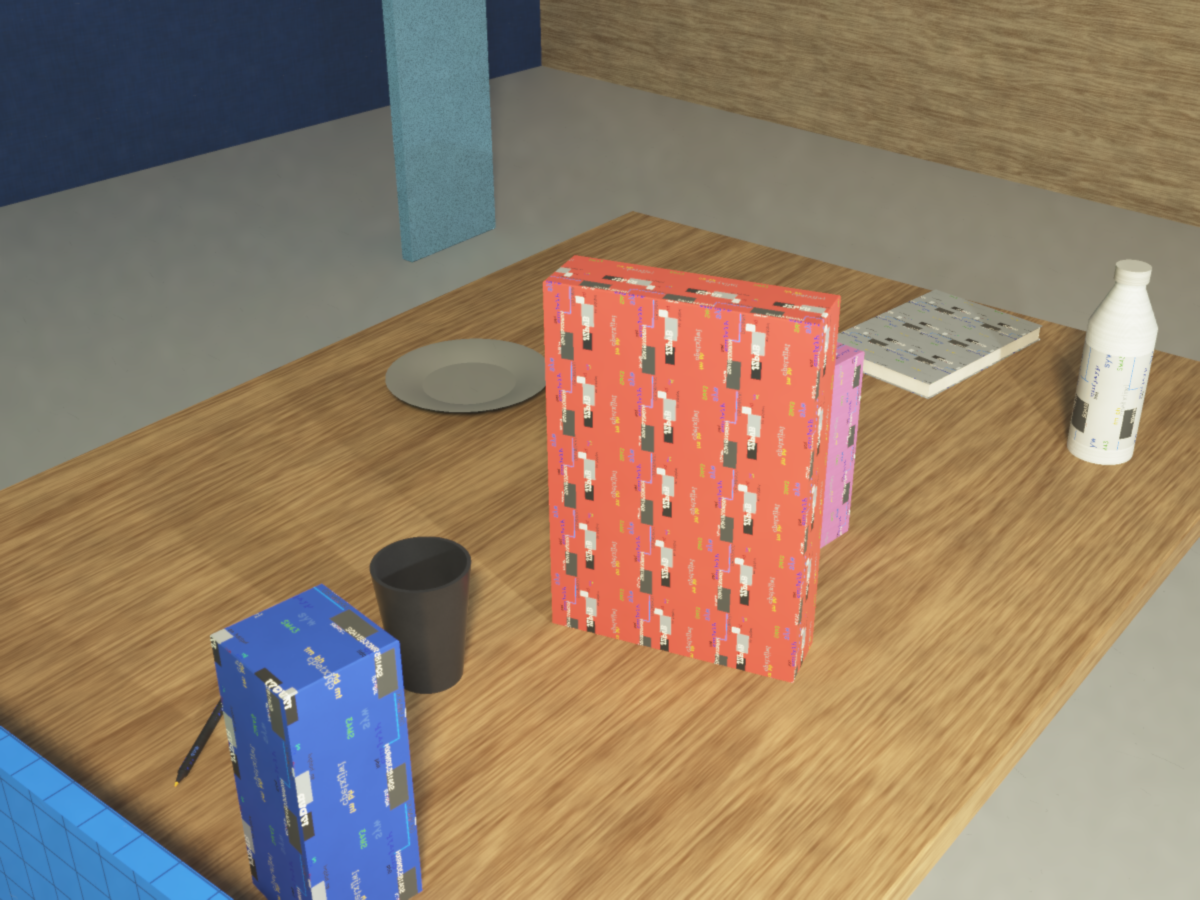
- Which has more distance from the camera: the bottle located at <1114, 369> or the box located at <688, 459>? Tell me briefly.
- The bottle is further.
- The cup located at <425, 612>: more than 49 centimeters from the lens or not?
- Yes.
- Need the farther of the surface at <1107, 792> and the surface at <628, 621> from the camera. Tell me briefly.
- The surface at <1107, 792> is farther.
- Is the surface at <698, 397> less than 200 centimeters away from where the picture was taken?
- Yes.
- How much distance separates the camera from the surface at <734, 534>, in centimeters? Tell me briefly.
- Estimated at 100.6 centimeters.
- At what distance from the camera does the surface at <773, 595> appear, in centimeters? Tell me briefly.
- It's about 101.7 centimeters away.
